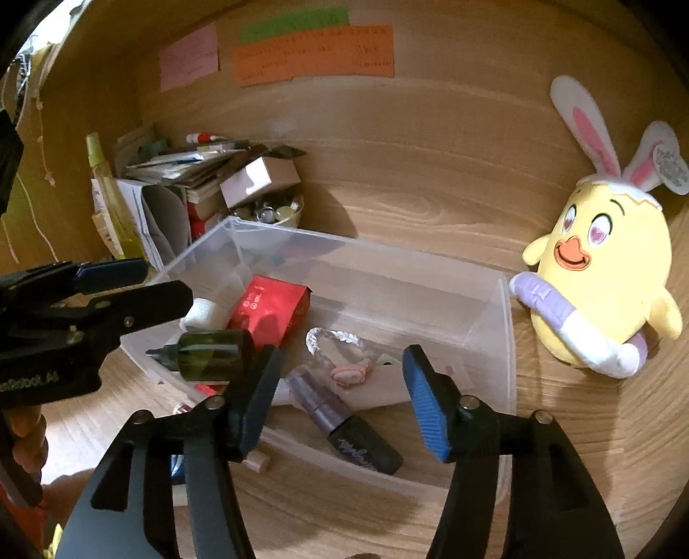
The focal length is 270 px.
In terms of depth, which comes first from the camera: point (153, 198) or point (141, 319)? Point (141, 319) is nearer the lens.
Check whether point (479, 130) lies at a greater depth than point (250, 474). Yes.
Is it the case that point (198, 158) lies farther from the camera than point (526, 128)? Yes.
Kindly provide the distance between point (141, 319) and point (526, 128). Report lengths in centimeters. It comes to 34.3 cm.
